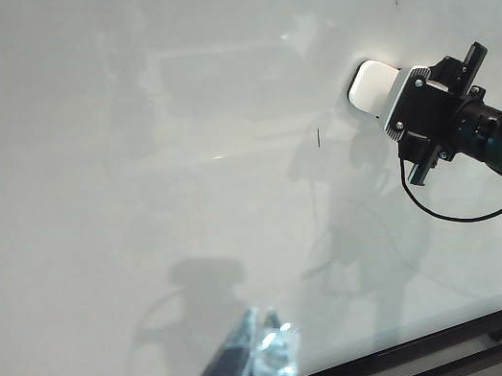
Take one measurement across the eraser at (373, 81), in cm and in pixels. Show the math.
Physical span ≈ 6.2 cm
Edge pixels: (362, 110), (382, 62)
Span in the image = √((382 - 362)² + (110 - 62)²) = 52 px
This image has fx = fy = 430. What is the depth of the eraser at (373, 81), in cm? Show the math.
Distance = focal length × physical span / span in the image = 430 × 6.2 / 52 = 51.3 cm
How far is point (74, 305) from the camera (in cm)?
54.0
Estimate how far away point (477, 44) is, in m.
0.470
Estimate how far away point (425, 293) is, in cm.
75.2
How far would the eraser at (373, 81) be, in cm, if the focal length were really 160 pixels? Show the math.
Distance = focal length × physical span / span in the image = 160 × 6.2 / 52 = 19.1 cm
